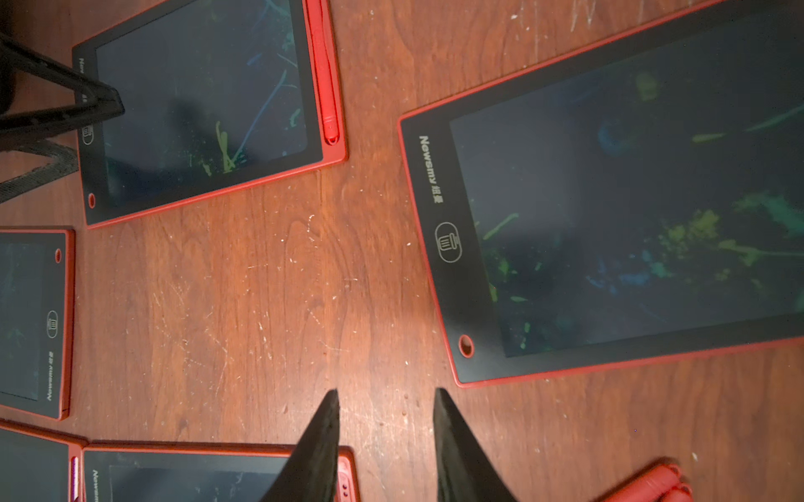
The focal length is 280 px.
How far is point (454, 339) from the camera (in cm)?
15.0
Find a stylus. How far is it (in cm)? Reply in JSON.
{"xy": [319, 42], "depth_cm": 17.3}
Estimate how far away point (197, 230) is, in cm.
19.3
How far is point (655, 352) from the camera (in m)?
0.131
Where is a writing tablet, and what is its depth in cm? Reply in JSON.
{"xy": [607, 176], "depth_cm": 13.7}
